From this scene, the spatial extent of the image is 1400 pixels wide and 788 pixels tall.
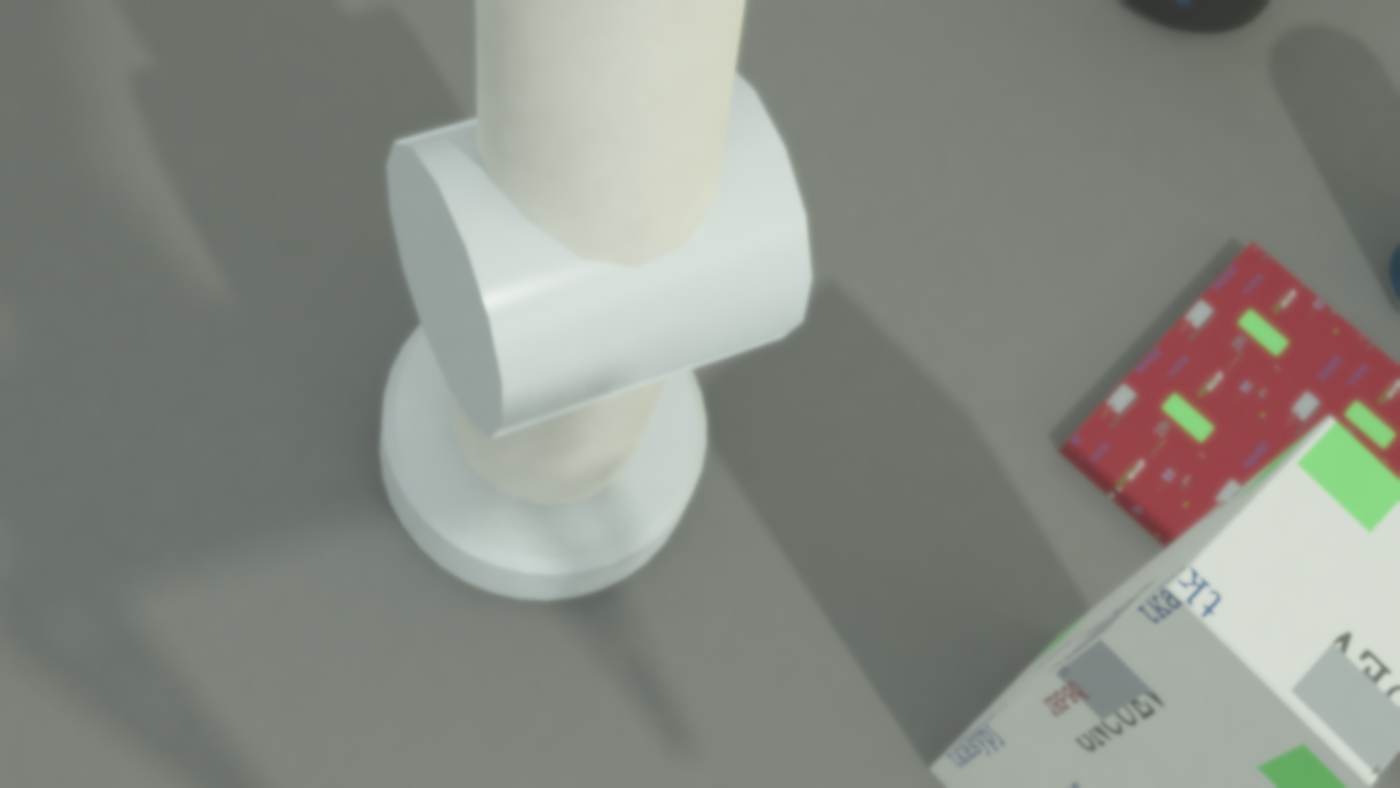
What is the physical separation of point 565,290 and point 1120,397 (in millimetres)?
301

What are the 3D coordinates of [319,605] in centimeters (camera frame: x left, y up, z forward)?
(12.8, -7.1, 61.6)

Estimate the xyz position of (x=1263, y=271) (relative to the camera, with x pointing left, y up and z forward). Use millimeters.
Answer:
(-225, 49, 733)

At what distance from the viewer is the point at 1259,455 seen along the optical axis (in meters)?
0.70

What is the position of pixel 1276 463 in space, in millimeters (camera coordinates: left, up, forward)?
(-156, -19, 495)

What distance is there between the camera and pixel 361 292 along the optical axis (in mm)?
667

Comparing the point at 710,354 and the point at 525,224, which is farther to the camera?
the point at 710,354

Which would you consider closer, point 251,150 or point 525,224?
point 525,224

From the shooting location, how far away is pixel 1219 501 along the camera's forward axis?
2.248 feet

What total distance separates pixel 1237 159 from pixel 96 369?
0.46 meters

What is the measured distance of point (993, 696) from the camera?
2.124 ft

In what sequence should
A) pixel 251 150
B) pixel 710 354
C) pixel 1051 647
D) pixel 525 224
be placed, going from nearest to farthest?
pixel 525 224 → pixel 710 354 → pixel 1051 647 → pixel 251 150

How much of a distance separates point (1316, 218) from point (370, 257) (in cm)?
38.8

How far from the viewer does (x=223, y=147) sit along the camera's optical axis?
681 mm

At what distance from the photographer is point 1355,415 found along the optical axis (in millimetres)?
712

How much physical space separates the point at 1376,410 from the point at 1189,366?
0.08 m

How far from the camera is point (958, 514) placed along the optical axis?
67.4cm

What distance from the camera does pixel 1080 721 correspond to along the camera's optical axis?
529mm

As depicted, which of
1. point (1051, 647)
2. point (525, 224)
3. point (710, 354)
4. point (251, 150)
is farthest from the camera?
point (251, 150)

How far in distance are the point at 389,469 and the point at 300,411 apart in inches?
1.98

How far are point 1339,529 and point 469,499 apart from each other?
27.5 cm

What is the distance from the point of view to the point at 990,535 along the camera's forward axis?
673mm
